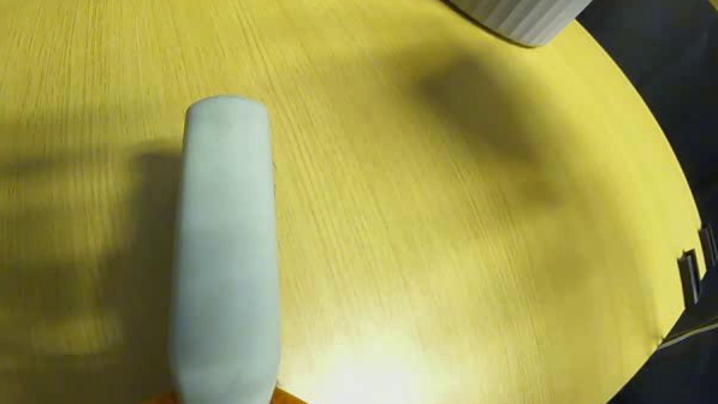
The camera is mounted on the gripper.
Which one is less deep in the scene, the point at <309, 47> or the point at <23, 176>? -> The point at <23, 176>.
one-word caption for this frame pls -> Tabletop
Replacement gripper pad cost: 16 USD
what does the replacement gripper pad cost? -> The replacement gripper pad costs 16 USD.
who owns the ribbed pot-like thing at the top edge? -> can't tell from the photo
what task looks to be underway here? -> Not clear, the gripper is just over a mostly empty wooden surface and isn't visibly handling anything.
